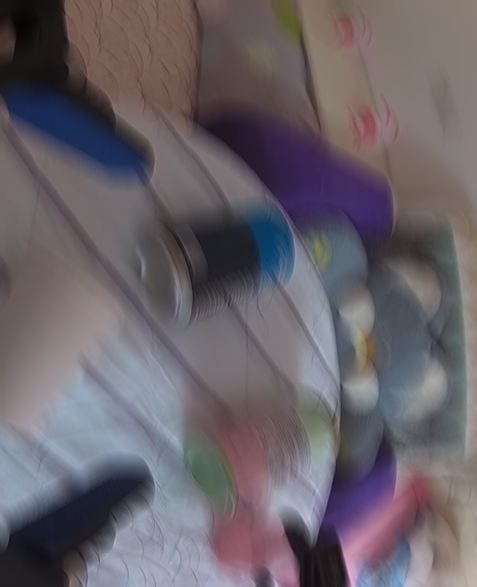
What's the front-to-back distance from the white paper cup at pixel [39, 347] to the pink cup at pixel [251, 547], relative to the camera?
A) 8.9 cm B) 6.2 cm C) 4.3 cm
A

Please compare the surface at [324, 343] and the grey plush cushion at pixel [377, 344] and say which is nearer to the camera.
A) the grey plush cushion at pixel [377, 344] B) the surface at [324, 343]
B

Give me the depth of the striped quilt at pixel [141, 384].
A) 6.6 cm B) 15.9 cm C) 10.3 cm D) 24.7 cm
D

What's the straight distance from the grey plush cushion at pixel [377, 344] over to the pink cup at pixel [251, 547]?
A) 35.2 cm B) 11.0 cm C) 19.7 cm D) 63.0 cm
D

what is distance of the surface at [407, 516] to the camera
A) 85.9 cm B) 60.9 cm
A

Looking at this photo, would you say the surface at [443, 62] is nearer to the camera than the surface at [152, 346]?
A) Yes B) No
B

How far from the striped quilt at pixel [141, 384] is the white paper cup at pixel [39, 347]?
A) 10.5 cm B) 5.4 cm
A

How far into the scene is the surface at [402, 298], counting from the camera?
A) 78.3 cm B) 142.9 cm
A

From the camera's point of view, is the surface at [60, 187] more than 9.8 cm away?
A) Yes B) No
A

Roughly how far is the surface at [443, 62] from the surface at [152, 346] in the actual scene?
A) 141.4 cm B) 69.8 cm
A

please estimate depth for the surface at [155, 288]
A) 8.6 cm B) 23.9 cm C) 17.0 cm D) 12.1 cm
B

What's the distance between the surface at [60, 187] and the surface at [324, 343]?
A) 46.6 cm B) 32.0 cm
B

